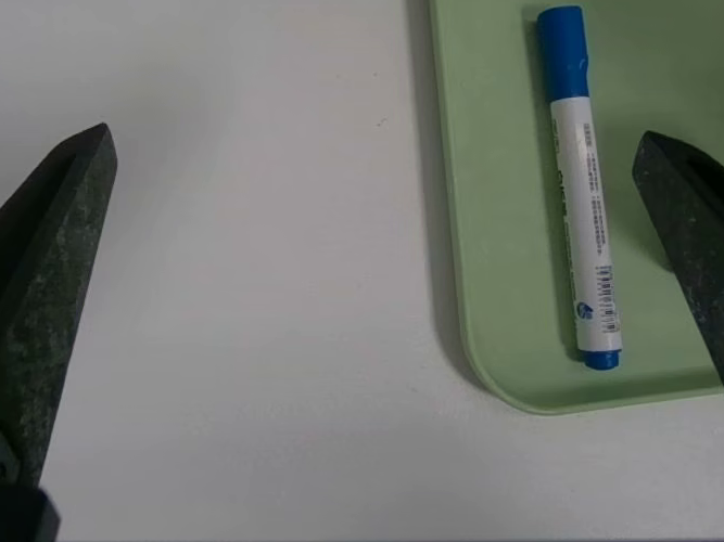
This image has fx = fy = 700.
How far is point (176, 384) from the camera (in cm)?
25.3
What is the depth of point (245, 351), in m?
0.26
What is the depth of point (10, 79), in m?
0.26
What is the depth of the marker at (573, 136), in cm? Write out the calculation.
True size ~ 14.4 cm
Edges: (557, 6), (603, 369)
Apparent size = sqrt((603 - 557)**2 + (369 - 6)**2) = 366 px
Distance from the camera = focal length * true size / apparent size = 700 * 14.4 / 366 = 27.5 cm
